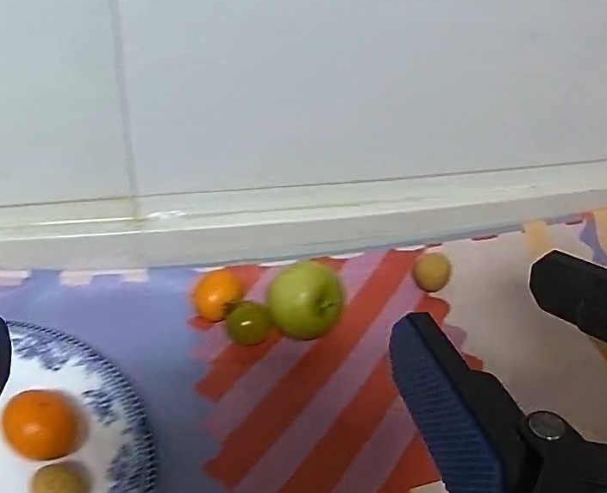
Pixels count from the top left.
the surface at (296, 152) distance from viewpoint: 357 millimetres
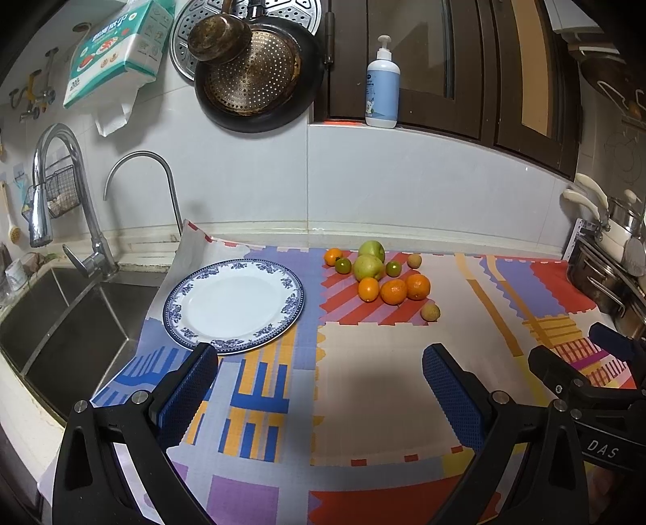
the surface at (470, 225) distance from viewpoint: 455 millimetres
